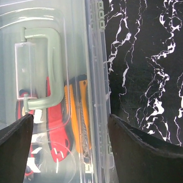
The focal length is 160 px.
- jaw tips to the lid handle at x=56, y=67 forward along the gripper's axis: 9.3 cm
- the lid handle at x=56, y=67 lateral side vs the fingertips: left
